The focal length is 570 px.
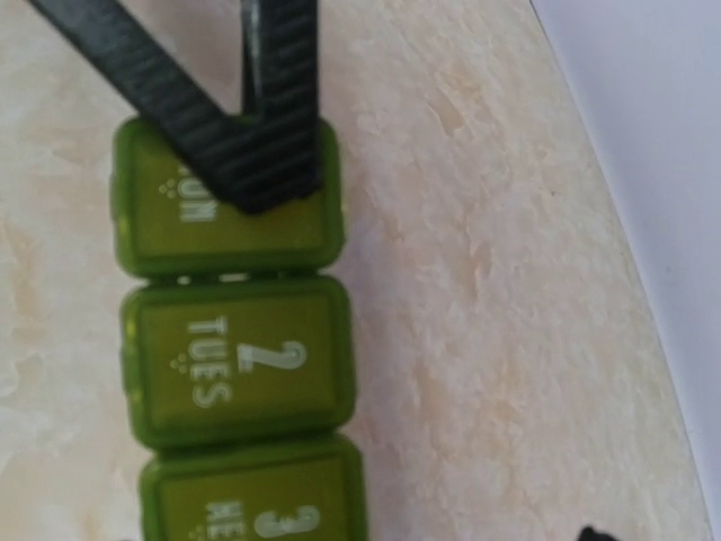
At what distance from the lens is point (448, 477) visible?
0.291 m

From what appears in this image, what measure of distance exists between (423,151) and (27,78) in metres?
0.237

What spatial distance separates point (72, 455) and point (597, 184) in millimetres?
461

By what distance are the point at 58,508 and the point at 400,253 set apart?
217mm

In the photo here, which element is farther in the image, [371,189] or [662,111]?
[662,111]

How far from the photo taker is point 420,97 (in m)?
0.390

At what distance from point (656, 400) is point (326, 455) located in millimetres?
416

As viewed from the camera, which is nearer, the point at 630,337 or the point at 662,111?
the point at 630,337

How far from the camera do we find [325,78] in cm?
34.5

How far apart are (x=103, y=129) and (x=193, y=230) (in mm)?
191

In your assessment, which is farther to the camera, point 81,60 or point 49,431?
point 81,60

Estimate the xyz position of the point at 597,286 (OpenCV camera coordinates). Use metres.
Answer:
(0.191, 0.012, 0.432)

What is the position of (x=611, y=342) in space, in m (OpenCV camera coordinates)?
(0.196, 0.054, 0.416)

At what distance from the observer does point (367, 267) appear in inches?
12.24

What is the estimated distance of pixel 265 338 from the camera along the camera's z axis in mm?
98

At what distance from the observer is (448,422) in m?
0.304

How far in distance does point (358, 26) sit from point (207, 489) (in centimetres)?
35.8

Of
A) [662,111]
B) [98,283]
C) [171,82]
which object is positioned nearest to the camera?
[171,82]

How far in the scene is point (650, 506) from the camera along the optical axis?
0.379 metres

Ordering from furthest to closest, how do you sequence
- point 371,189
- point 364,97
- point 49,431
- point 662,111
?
point 662,111 > point 364,97 > point 371,189 > point 49,431

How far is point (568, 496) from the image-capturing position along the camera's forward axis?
0.335m

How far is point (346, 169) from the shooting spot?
32.8 centimetres

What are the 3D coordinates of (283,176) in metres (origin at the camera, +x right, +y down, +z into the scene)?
(-0.012, -0.016, 0.096)
